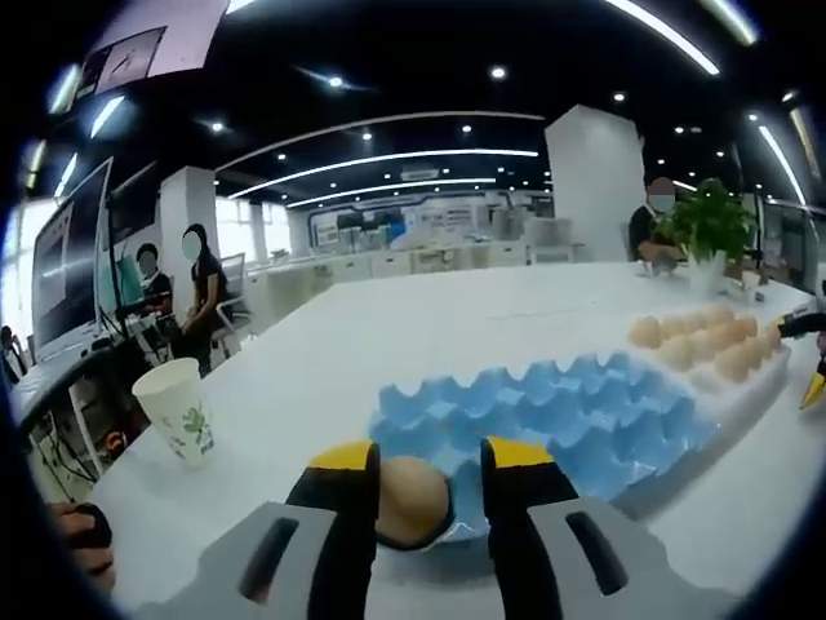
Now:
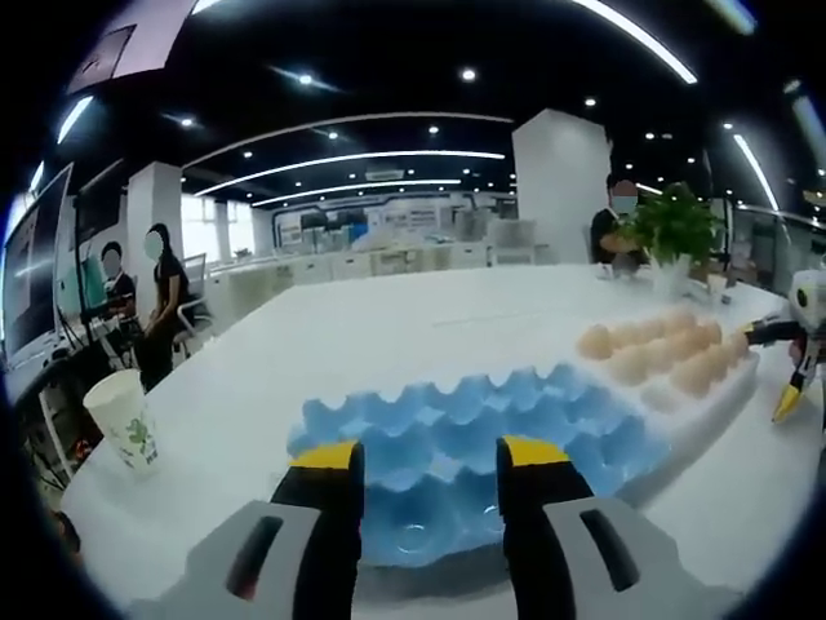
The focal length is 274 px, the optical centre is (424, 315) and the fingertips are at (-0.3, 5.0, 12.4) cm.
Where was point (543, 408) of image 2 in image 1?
[607, 391]
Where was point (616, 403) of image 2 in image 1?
[668, 387]
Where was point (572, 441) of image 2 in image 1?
[637, 418]
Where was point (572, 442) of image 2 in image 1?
[636, 419]
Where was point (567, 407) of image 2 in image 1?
[628, 390]
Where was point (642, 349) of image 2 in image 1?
[688, 339]
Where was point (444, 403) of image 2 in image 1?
[518, 386]
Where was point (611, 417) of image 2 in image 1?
[665, 399]
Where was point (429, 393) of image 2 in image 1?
[502, 378]
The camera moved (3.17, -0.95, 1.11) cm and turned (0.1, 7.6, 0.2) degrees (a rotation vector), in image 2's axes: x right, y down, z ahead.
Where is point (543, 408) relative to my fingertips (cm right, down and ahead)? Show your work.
Same point in image 1: (607, 391)
Lens distortion: too large to triangulate
Depth: about 17.6 cm
Right of the camera: about 8.6 cm
Down from the camera: about 6.7 cm
Offset = (right, down, depth) - fingertips = (8.6, 6.7, 17.6) - (-0.3, 5.0, 12.4) = (8.9, 1.7, 5.2) cm
Is that point where the fingertips would close? no
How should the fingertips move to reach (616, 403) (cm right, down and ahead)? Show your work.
Same point in image 1: (668, 387)
Lens distortion: too large to triangulate
Depth: about 16.3 cm
Right of the camera: about 14.6 cm
Down from the camera: about 6.7 cm
Offset = (right, down, depth) - fingertips = (14.6, 6.7, 16.3) - (-0.3, 5.0, 12.4) = (14.9, 1.7, 3.9) cm
Is that point where the fingertips would close? no
